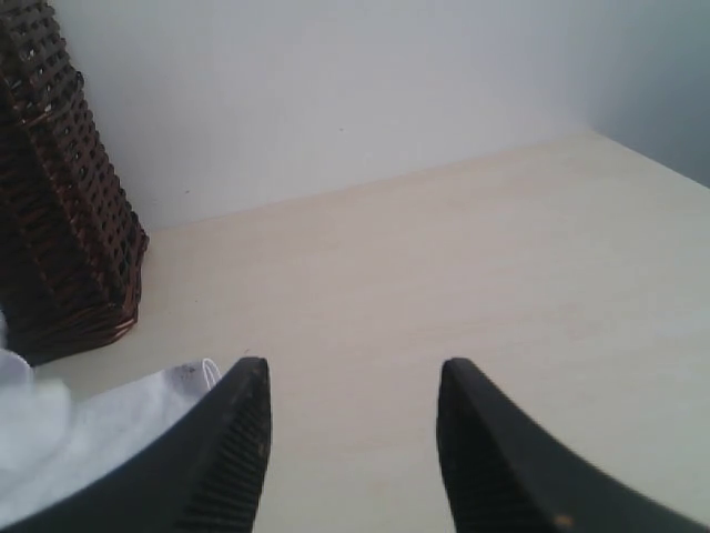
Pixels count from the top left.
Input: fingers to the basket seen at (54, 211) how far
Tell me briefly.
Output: Looks like 0.426m.
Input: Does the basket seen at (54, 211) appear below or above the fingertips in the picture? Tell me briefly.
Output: The basket seen at (54, 211) appears above the fingertips in the picture.
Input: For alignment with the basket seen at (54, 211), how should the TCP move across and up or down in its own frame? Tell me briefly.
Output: It's 0.246m left and 0.060m down.
